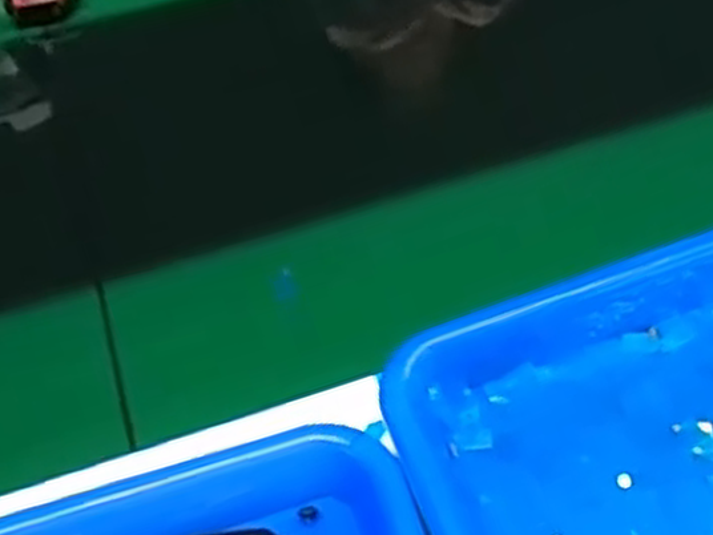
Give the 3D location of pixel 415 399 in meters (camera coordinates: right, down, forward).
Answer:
(0.023, 0.050, 0.368)

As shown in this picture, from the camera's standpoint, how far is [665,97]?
2728 mm

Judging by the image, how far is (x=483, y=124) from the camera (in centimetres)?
262.4

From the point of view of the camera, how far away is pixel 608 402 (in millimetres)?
376

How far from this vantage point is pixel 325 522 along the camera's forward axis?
36.5 cm

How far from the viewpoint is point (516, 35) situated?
2.515 meters

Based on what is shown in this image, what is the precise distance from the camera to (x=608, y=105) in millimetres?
2635

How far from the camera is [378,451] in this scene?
35.5cm

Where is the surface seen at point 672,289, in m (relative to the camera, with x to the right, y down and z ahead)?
(0.135, 0.009, 0.409)

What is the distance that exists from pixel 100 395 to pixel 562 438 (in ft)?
2.547

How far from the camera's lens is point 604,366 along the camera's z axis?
0.387m

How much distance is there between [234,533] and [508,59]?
91.07 inches

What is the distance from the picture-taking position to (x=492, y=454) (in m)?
0.370

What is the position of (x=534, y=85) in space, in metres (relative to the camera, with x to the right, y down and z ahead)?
(0.465, -0.464, 2.582)
